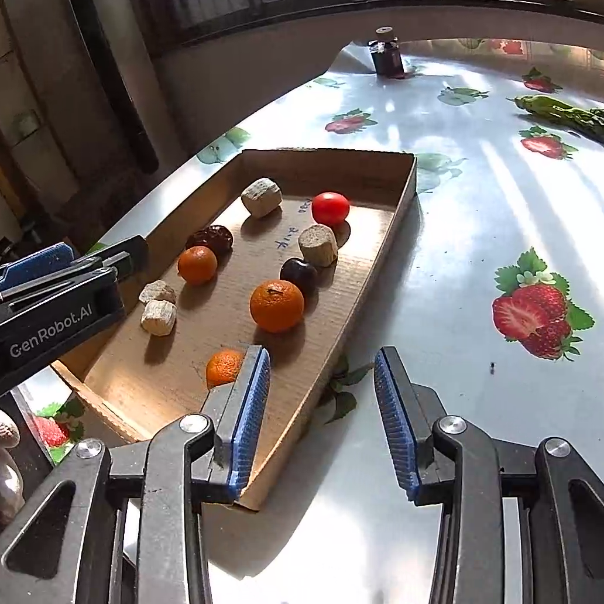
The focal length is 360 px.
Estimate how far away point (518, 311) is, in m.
0.21
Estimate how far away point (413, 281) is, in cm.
25.1
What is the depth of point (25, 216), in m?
1.45
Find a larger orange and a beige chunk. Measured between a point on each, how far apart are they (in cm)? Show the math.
Larger orange: at (277, 302), depth: about 22.2 cm
Beige chunk: at (316, 242), depth: about 26.7 cm
Gap in the image plane: about 4.7 cm
Depth gap = 26.7 - 22.2 = 4.5 cm
Total distance = sqrt(gap in the image plane^2 + depth gap^2) = sqrt(4.7^2 + 4.5^2) = 6.5 cm
